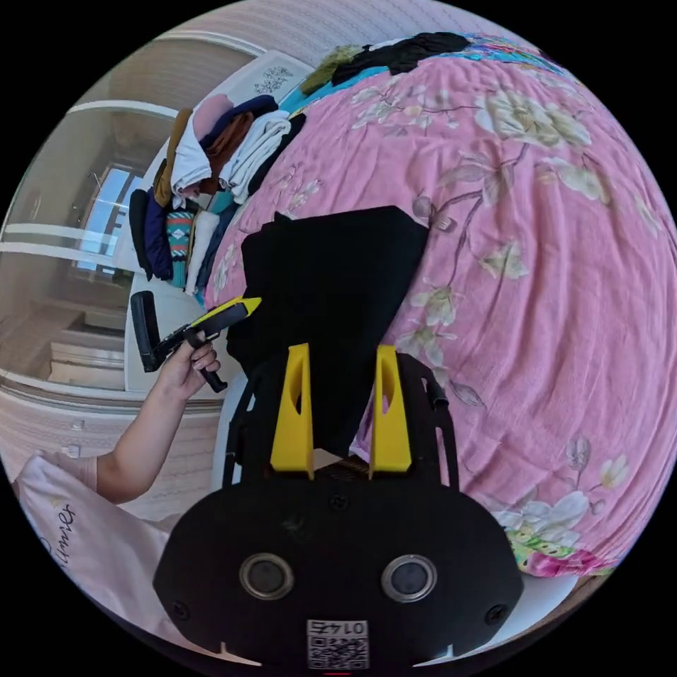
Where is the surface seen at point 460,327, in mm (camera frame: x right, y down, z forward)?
(87, -8, 126)

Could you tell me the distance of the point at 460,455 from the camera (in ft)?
0.363

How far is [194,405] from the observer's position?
50.19 inches

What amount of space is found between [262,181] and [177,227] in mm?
324

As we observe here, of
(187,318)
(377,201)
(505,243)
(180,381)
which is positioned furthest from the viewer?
(187,318)

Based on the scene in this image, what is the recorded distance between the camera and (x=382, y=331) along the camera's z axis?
0.153 metres

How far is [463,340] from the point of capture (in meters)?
0.123

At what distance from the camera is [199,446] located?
1.015 m

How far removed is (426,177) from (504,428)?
231 millimetres

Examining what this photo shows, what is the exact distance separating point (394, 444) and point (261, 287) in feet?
0.929

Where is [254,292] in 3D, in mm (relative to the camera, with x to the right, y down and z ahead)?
(-133, -73, 293)

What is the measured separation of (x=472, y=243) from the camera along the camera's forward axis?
0.409ft

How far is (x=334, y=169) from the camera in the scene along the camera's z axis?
0.239 metres

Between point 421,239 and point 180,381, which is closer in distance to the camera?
point 421,239

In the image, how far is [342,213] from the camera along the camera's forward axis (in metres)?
0.201

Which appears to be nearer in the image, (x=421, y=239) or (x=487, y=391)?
(x=487, y=391)

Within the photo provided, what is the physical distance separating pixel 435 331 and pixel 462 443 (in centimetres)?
8.4

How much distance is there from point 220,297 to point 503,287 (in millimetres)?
552

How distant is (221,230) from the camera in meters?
0.562

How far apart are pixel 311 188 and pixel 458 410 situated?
1.130ft

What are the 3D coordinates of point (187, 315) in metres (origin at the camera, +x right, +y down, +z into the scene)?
(-0.993, -0.158, 1.082)

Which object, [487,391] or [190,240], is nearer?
[487,391]

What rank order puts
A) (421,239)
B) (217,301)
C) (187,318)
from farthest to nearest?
(187,318) > (217,301) > (421,239)
